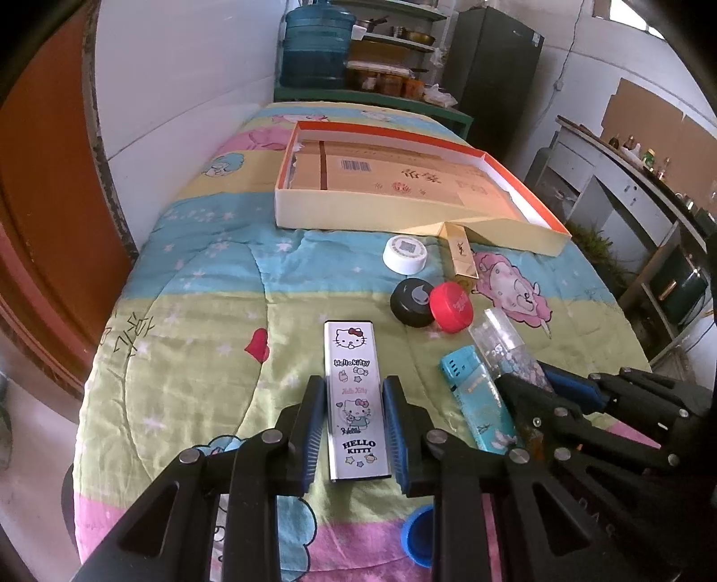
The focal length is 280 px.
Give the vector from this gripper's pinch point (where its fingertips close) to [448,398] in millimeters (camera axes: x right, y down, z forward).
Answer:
(48, 9, 1)

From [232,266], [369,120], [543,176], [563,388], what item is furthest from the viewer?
[543,176]

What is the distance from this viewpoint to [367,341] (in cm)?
13.3

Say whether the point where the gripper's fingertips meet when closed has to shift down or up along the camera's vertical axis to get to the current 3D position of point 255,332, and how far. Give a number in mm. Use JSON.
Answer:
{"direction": "up", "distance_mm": 24}

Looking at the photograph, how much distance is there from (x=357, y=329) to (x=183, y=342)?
93 millimetres

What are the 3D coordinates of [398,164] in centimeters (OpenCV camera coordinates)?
(5.1, -17.6, 29.1)

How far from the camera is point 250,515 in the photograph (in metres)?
0.047

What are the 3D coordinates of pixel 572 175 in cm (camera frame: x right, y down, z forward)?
(110.2, -69.7, 93.5)

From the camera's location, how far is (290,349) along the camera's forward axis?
0.441ft

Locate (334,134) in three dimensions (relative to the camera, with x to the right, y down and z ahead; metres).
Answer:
(-0.028, -0.249, 0.323)

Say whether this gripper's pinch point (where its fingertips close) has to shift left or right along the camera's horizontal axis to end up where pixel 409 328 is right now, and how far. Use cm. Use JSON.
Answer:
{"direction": "right", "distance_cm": 3.1}

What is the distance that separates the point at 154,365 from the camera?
0.114 m

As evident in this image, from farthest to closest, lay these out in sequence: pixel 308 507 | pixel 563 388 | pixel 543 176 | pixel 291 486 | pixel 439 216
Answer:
1. pixel 543 176
2. pixel 439 216
3. pixel 563 388
4. pixel 308 507
5. pixel 291 486

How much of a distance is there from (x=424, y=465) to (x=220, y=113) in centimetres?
47.1

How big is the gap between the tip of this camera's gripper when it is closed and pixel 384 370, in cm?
1.8

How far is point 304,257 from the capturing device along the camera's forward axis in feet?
0.578

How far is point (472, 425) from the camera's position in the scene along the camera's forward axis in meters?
0.118

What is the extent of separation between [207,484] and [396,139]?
422mm

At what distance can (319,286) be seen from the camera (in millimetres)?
163

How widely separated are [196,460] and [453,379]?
0.118 metres

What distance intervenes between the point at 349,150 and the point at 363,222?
0.186m

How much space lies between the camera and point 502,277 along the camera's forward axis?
19.8 centimetres

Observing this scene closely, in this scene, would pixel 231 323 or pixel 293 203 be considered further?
pixel 293 203

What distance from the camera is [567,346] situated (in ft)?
0.542

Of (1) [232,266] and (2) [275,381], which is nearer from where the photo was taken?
(2) [275,381]

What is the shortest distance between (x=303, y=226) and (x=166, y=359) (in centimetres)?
13.2

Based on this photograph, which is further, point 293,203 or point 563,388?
point 293,203
